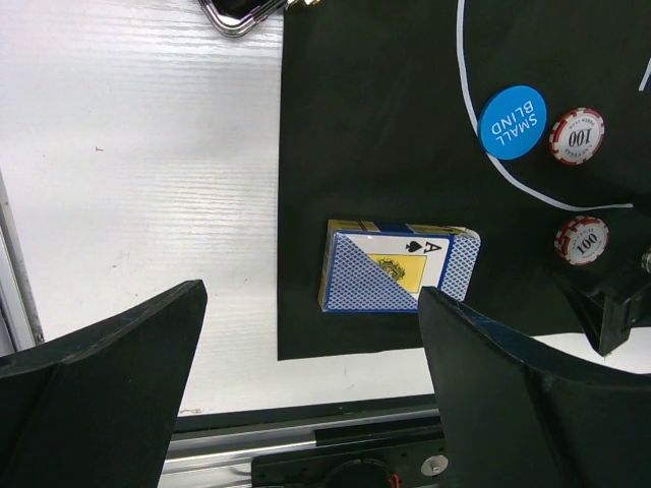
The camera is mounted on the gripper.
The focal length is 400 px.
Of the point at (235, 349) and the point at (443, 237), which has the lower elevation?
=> The point at (235, 349)
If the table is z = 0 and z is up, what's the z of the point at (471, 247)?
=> 0.020 m
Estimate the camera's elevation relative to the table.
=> 0.264 m
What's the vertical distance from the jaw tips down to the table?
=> 0.137 m
